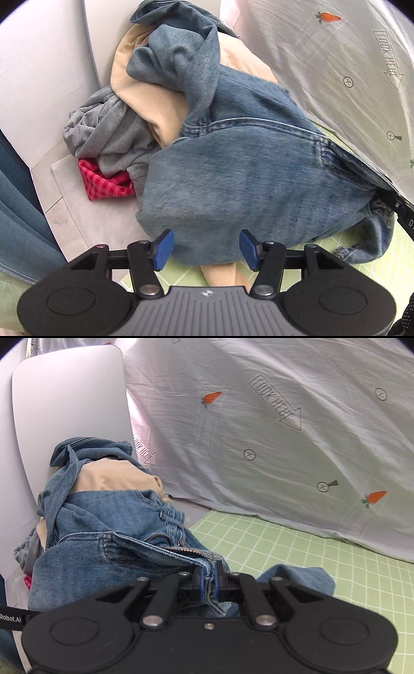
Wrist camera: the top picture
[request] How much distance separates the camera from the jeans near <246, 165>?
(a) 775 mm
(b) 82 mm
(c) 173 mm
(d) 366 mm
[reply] c
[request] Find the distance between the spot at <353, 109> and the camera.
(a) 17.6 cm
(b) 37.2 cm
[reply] b
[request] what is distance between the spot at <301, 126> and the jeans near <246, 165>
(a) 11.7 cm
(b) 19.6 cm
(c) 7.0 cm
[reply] c
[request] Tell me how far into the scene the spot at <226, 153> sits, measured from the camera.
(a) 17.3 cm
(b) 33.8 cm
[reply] a
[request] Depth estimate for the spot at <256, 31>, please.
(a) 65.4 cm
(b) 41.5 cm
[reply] b
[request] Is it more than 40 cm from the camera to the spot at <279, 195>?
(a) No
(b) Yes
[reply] a
